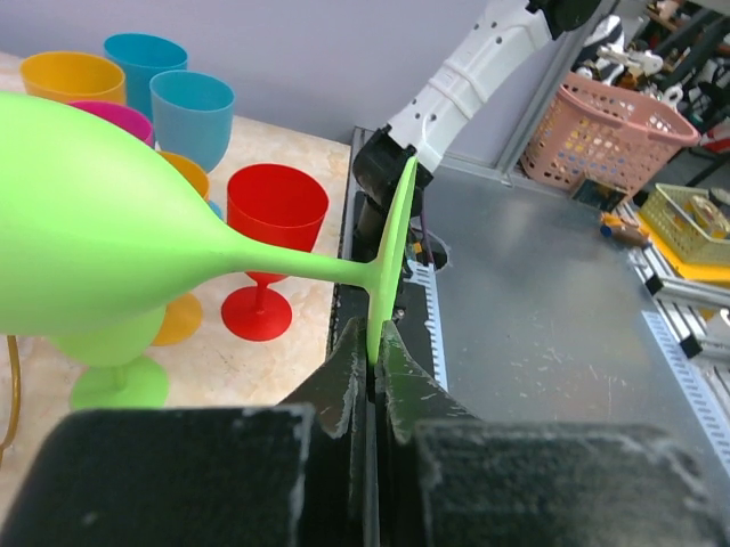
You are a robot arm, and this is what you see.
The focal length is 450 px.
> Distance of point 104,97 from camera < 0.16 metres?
No.
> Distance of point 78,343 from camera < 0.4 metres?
Yes.
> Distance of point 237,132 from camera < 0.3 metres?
No.
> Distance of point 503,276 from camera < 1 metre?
Yes.
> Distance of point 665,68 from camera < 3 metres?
Yes.
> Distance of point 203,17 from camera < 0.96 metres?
Yes.
